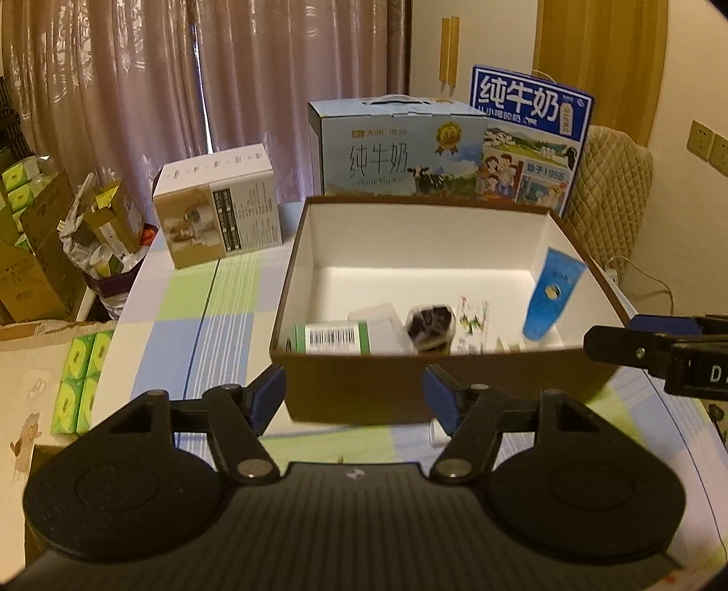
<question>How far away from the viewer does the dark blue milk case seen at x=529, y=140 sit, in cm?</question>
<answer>50.8</answer>
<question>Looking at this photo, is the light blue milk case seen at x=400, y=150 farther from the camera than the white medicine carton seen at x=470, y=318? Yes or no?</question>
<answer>yes</answer>
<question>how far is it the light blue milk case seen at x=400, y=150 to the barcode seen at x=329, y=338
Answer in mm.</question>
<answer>343</answer>
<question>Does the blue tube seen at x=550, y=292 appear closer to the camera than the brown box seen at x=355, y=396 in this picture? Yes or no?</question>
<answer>no</answer>
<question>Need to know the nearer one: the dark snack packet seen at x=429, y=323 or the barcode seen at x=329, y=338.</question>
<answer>barcode</answer>
